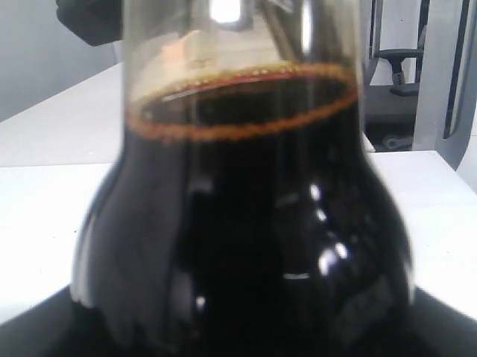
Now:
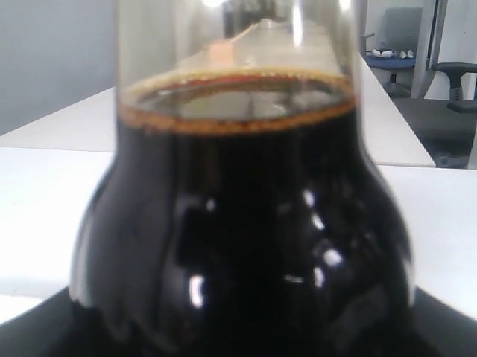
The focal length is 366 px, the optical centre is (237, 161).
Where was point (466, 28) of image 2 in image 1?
[403, 15]
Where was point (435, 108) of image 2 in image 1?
[380, 93]
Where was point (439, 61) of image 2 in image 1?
[381, 48]
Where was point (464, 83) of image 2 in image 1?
[405, 68]
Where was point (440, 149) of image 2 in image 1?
[388, 132]
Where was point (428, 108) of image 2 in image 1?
[374, 94]
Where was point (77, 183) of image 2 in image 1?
[18, 200]
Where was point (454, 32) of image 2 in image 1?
[392, 20]
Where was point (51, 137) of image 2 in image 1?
out of view
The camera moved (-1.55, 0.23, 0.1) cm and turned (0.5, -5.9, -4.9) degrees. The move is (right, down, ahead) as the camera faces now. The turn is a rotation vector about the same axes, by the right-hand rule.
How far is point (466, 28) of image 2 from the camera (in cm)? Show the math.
In image 1: (403, 15)
Lens distortion: small
Without the rotation = (403, 15) rotated by (-0.5, 5.9, 4.9) degrees = (463, 28)
Disparity in x = 463 - 466 = -3 px, too small to triangulate
Estimated depth ≈ 197.5 cm
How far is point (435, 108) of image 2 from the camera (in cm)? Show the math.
In image 1: (380, 93)
Lens distortion: small
Without the rotation = (380, 93) rotated by (-0.5, 5.9, 4.9) degrees = (431, 108)
Disparity in x = 431 - 435 = -4 px, too small to triangulate
Estimated depth ≈ 178.3 cm
